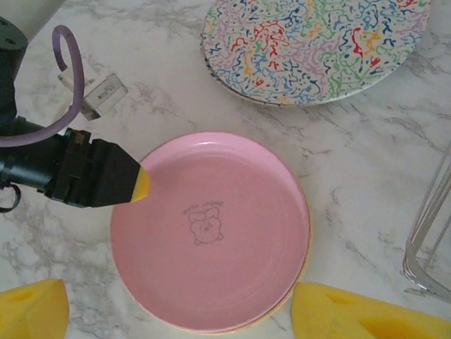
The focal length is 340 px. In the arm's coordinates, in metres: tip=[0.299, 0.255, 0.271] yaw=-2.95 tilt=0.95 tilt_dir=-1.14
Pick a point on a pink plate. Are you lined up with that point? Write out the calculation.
Pink plate: at (210, 250)
Going straight down, the gripper lands at: (270, 329)
Offset right in the image ~ -0.050 m
Offset up in the image ~ 0.073 m
Image right, in the arm's axes = (cos(yaw), sin(yaw)) = (cos(-2.95), sin(-2.95)) = (-0.982, -0.190)
Image up, in the arm's axes = (-sin(yaw), cos(yaw)) = (0.190, -0.982)
Move = offset right * image right + offset up * image up = -0.050 * (-0.982, -0.190) + 0.073 * (0.190, -0.982) = (0.063, -0.062) m
Goal = tip + move = (0.299, 0.255) + (0.063, -0.062) = (0.362, 0.193) m
Length of the move = sqrt(0.063**2 + (-0.062)**2) = 0.088 m
Lined up (within 0.02 m)? 0.088 >= 0.02, so no
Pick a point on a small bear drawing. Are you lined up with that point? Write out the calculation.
Small bear drawing: at (205, 222)
Going straight down, the gripper lands at: (270, 329)
Offset right in the image ~ -0.054 m
Offset up in the image ~ 0.102 m
Image right, in the arm's axes = (cos(yaw), sin(yaw)) = (cos(-2.95), sin(-2.95)) = (-0.982, -0.190)
Image up, in the arm's axes = (-sin(yaw), cos(yaw)) = (0.190, -0.982)
Move = offset right * image right + offset up * image up = -0.054 * (-0.982, -0.190) + 0.102 * (0.190, -0.982) = (0.072, -0.090) m
Goal = tip + move = (0.299, 0.255) + (0.072, -0.090) = (0.371, 0.165) m
Length of the move = sqrt(0.072**2 + (-0.090)**2) = 0.115 m
Lined up (within 0.02 m)? 0.115 >= 0.02, so no
